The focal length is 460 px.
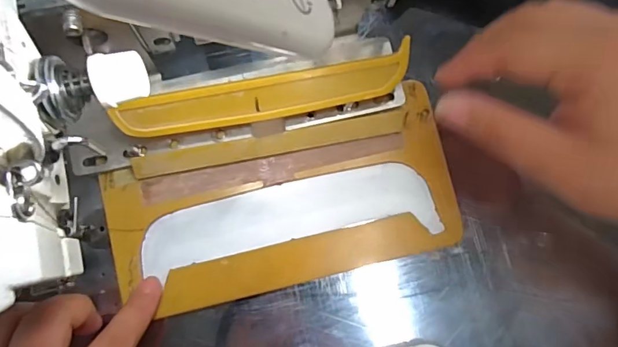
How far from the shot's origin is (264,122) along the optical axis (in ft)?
0.963

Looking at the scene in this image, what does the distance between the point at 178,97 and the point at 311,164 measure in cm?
9.6

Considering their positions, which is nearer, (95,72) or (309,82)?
(95,72)

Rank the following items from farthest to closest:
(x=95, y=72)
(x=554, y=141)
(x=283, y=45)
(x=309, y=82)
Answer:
(x=309, y=82) > (x=554, y=141) > (x=95, y=72) > (x=283, y=45)

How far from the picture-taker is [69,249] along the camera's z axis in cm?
20.4

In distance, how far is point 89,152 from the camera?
29.7cm

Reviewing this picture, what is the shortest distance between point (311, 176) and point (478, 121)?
11.9 cm

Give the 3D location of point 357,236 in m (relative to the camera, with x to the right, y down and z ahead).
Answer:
(0.033, 0.042, 0.312)

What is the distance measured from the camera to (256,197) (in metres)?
0.309

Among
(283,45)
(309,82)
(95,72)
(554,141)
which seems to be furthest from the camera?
(309,82)

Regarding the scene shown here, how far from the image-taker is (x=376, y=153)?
0.319 meters

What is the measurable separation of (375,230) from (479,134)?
4.13 inches

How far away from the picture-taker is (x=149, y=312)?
0.277 metres

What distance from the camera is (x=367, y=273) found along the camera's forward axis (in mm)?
308

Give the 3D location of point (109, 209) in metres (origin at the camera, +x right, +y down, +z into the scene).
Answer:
(-0.128, 0.023, 0.295)

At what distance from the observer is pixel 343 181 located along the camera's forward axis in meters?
0.315

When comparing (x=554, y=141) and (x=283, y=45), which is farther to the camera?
(x=554, y=141)

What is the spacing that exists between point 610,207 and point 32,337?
291 millimetres

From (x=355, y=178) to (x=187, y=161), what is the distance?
0.112 metres

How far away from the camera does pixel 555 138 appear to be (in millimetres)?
216

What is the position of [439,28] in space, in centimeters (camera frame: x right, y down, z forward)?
(9.4, -10.5, 33.3)

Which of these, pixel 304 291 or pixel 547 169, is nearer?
pixel 547 169

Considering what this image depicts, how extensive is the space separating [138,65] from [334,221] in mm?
174
